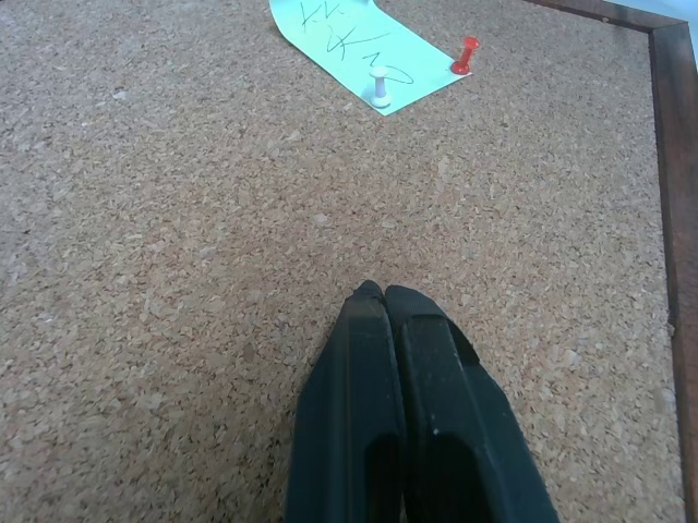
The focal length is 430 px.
range to pixel (196, 210) (cm) ... 12
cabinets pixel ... can't see any cabinets
green note position in the image ... (352, 45)
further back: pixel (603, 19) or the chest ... not found
